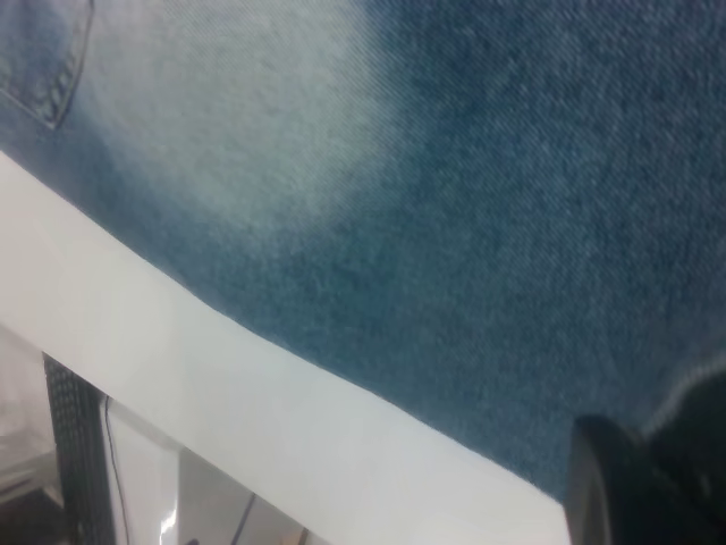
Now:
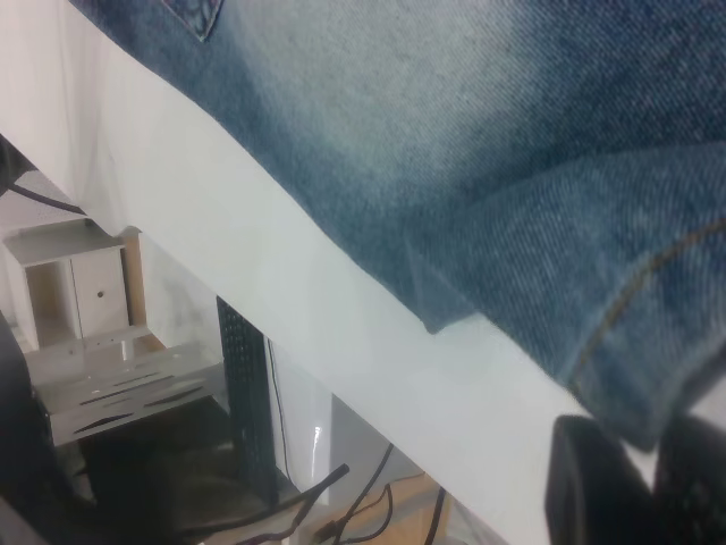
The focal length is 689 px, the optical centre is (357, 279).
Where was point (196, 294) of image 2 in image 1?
[23, 377]
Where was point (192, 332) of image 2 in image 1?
[18, 419]
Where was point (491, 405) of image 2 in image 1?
[338, 427]
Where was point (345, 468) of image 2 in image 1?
[196, 542]
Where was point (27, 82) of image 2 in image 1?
out of view
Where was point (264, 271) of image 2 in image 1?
[109, 326]
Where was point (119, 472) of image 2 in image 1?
out of view
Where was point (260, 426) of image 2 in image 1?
[99, 515]
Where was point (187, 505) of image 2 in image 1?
out of view
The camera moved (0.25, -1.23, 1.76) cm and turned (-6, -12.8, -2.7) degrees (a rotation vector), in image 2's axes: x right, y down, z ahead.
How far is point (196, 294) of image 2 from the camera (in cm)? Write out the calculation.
Same point in image 1: (23, 377)
Lens distortion: small
Corrected for the turn = (23, 377) rotated by (6, 12.8, 2.7) degrees = (197, 288)
Disparity in y = 288 − 294 = -6 px, too small to triangulate
Estimated depth ≈ 127.1 cm
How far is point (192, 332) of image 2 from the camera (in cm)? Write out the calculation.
Same point in image 1: (18, 419)
Lens distortion: small
Corrected for the turn = (18, 419) rotated by (6, 12.8, 2.7) degrees = (192, 326)
Disparity in y = 326 − 332 = -6 px, too small to triangulate
Estimated depth ≈ 133.2 cm
